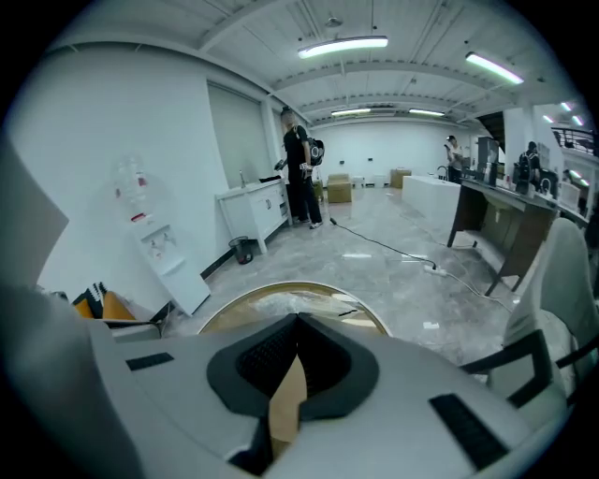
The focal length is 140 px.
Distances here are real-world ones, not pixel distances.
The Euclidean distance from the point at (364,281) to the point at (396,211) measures 200 centimetres.
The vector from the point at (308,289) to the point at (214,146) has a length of 195 centimetres.
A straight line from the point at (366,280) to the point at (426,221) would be 178 centimetres long.
